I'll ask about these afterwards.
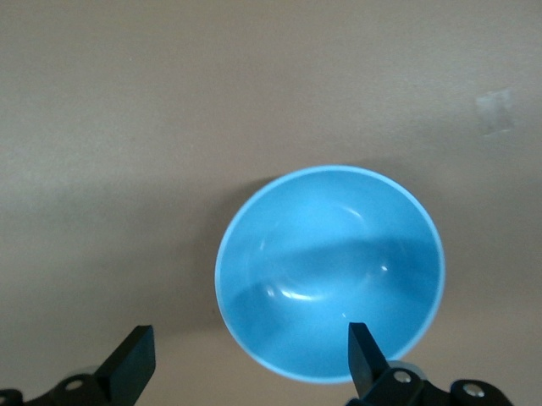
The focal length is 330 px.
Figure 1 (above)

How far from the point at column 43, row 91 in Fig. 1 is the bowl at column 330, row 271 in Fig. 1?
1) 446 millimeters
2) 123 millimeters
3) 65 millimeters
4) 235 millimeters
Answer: 4)
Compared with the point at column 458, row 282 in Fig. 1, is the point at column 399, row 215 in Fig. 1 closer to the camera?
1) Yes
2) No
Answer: 1)
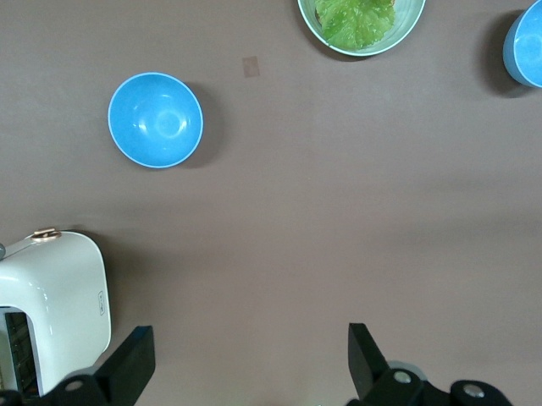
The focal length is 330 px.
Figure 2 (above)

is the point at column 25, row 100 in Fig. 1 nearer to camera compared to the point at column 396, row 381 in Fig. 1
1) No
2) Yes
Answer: 1)
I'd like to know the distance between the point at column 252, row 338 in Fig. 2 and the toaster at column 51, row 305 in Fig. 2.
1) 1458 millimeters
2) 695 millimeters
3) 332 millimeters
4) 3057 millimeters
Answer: 3)
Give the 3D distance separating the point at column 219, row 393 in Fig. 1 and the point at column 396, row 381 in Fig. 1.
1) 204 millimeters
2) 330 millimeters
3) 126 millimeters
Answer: 1)
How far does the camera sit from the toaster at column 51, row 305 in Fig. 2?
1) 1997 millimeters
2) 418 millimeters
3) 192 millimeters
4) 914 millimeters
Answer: 2)
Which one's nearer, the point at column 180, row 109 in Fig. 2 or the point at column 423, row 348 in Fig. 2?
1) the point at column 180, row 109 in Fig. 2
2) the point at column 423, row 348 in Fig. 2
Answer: 1)
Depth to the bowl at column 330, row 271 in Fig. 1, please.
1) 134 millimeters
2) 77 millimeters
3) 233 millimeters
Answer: 3)
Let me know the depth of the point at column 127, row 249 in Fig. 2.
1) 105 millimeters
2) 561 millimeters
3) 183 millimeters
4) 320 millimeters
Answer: 2)
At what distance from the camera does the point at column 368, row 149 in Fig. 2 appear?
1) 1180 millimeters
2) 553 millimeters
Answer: 2)
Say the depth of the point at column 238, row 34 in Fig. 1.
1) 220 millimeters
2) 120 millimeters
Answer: 1)
